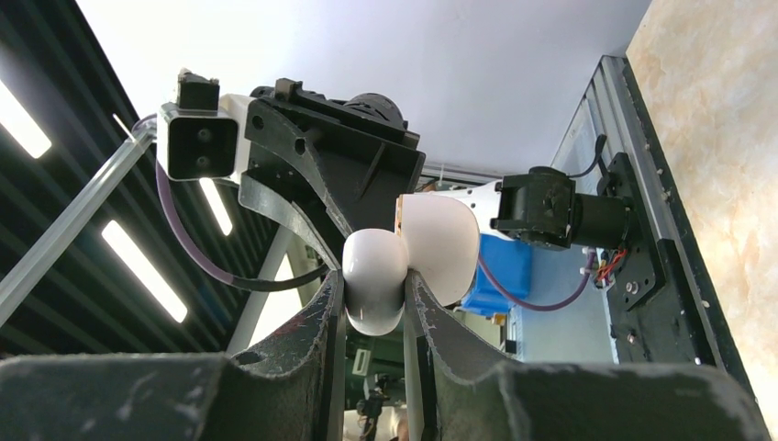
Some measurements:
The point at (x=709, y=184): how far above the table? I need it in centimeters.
0.0

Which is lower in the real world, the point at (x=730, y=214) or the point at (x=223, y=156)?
point at (x=730, y=214)

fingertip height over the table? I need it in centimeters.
26.1

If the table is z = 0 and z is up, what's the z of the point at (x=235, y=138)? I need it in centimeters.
37.2

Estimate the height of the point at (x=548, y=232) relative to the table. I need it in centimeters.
10.7

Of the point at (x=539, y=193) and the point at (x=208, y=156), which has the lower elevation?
point at (x=539, y=193)

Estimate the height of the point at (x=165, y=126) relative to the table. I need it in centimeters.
40.0

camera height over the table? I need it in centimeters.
25.0

